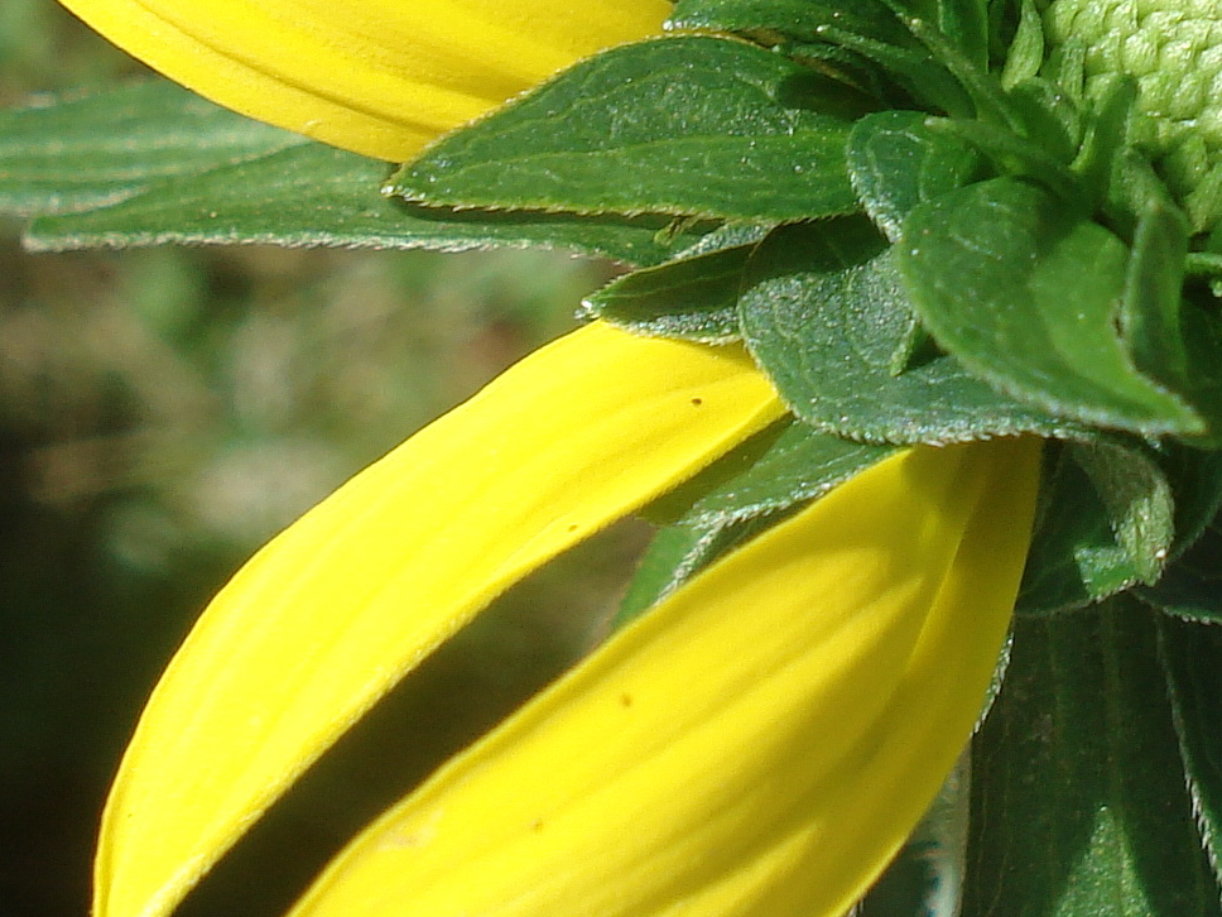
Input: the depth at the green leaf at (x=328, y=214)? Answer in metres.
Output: The camera is separated from the green leaf at (x=328, y=214) by 0.112 m.
